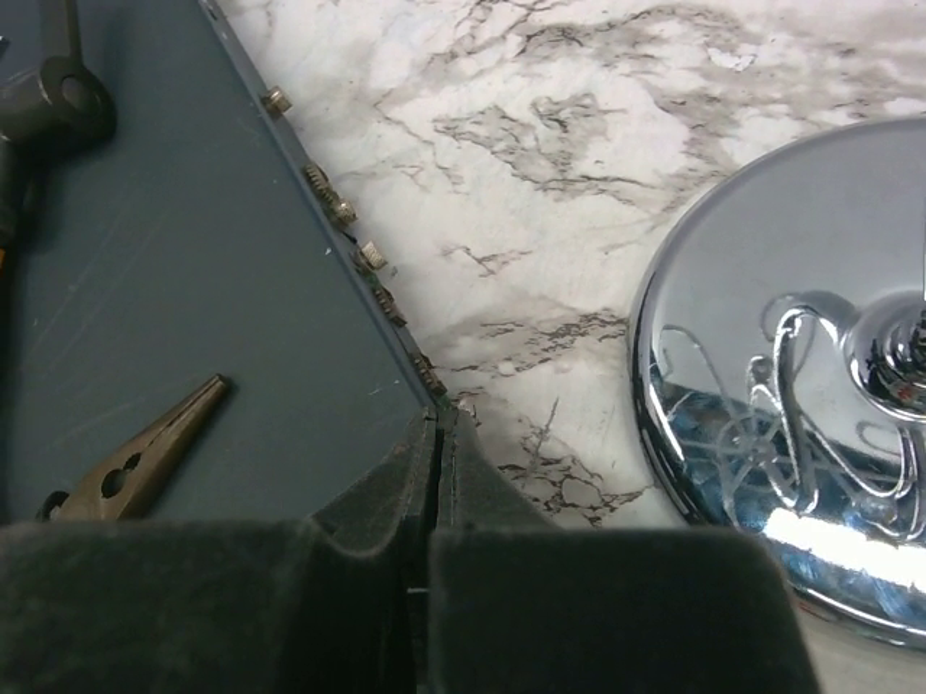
**Question:** Pushing the dark tool case at (181, 256) leftward: does that bring it nearer the image centre?
**Answer:** No

**Question:** The dark tool case at (181, 256) should sit in the middle of the final image. Adding canvas is not allowed, only trimming: which side, left or right?
**Answer:** Right

